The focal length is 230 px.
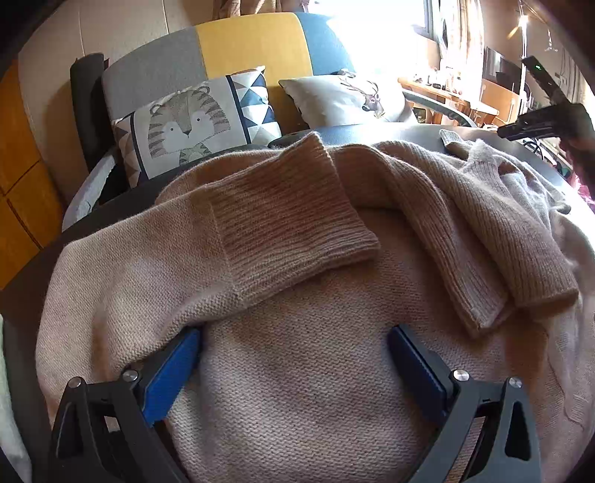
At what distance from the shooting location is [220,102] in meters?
0.526

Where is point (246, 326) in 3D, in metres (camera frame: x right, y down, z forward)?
(-0.022, 0.031, 0.102)

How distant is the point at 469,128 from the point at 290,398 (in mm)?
681

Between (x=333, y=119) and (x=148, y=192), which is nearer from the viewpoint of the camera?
(x=148, y=192)

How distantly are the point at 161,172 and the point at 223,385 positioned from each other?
0.657 m

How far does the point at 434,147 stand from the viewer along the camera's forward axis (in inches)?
11.07

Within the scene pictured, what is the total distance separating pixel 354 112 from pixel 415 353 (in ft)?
2.493

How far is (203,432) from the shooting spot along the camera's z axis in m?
0.068

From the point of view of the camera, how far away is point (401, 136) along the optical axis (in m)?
0.301

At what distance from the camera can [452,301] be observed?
0.101m

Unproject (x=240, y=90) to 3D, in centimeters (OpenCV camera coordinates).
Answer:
(-15.6, -49.9, 52.9)

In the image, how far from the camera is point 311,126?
2.106 feet

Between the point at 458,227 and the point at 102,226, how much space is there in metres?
0.368

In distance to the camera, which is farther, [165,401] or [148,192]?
[148,192]

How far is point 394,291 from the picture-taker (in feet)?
0.366

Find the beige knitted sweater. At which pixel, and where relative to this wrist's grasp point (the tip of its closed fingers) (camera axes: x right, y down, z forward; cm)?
[298, 390], offset (0.2, 1.9, -4.8)

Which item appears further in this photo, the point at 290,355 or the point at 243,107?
the point at 243,107

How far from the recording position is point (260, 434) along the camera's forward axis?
0.068 m
